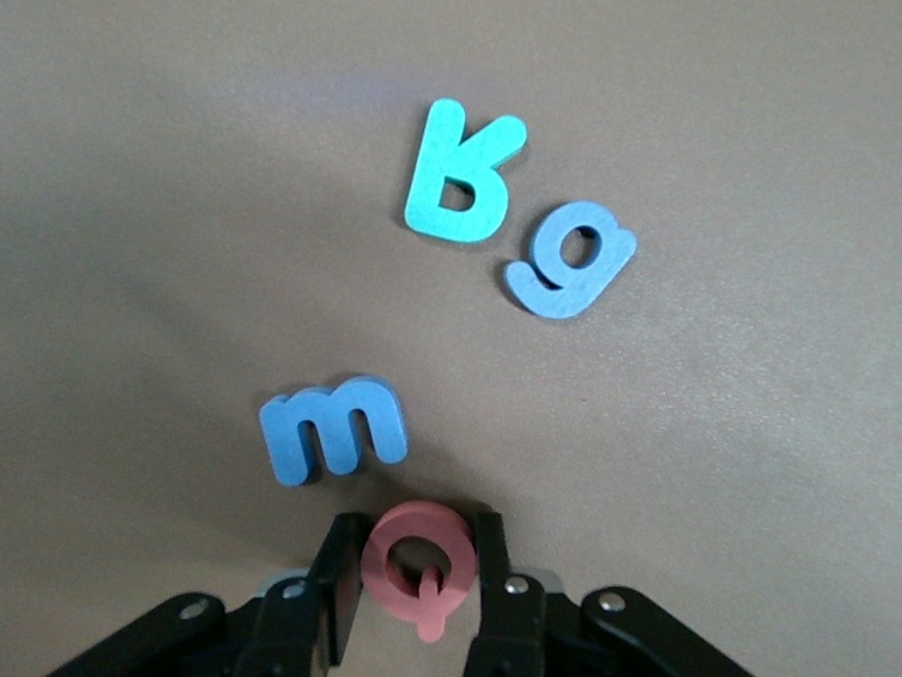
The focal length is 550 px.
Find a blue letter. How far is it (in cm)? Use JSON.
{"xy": [468, 162], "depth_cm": 14.0}
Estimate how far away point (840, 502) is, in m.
0.161
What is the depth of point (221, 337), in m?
0.151
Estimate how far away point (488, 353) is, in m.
0.153
